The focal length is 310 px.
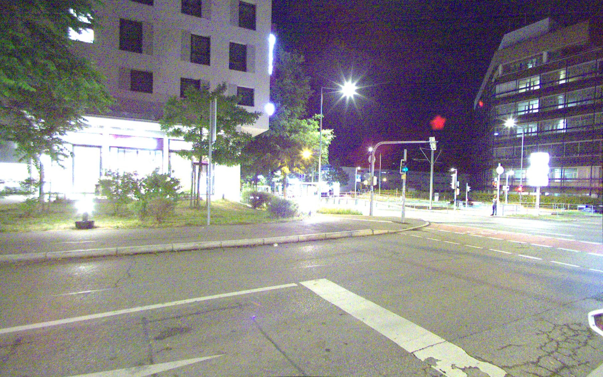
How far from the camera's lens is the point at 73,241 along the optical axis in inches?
253

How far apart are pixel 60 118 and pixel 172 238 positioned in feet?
21.1

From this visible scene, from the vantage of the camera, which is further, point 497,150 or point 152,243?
point 497,150

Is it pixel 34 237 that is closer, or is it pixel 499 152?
pixel 34 237

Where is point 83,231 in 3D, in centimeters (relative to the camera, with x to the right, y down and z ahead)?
(-525, 93, 736)

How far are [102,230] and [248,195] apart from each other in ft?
32.4

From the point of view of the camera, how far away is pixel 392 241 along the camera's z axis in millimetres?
8888

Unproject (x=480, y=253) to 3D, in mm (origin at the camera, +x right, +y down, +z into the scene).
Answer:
(4201, 1436, 7377)

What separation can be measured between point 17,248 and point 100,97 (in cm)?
386

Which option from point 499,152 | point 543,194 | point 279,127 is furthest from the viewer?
point 499,152

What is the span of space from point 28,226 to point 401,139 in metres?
21.8

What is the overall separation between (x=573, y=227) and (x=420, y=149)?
24.3 metres

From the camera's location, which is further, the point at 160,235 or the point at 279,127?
the point at 279,127

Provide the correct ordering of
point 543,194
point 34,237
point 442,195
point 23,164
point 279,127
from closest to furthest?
point 34,237 < point 23,164 < point 279,127 < point 543,194 < point 442,195

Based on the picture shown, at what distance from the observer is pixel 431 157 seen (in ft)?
126

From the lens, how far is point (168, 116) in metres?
13.6

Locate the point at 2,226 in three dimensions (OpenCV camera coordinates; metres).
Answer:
(-7.04, 0.81, 7.22)

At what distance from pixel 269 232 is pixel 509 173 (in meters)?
60.7

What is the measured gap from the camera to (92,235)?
7066 mm

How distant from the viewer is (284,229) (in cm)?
929

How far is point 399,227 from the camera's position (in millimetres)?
12332

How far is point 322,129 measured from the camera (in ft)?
106

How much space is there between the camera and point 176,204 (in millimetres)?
14159
